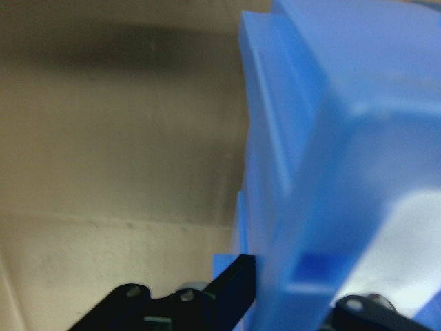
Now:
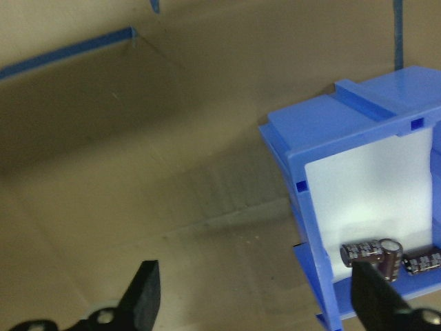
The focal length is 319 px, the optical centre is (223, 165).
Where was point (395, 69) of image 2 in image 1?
out of view
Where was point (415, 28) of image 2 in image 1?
out of view
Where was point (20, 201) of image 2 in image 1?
out of view
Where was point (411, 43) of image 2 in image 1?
out of view
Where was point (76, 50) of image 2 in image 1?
out of view
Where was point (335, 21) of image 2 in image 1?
out of view
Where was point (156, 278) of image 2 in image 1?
on the gripper
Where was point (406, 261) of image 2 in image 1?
out of view
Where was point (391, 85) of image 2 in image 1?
out of view
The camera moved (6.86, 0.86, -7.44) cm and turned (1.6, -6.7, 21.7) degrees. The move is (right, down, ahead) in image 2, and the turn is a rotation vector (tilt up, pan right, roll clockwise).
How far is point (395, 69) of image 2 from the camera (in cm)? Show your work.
Match in image 1: out of view, so can't triangulate
Depth by eye ≈ 36.3 cm
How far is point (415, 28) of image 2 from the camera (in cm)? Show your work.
Match in image 1: out of view, so can't triangulate
Depth by eye ≈ 34.5 cm
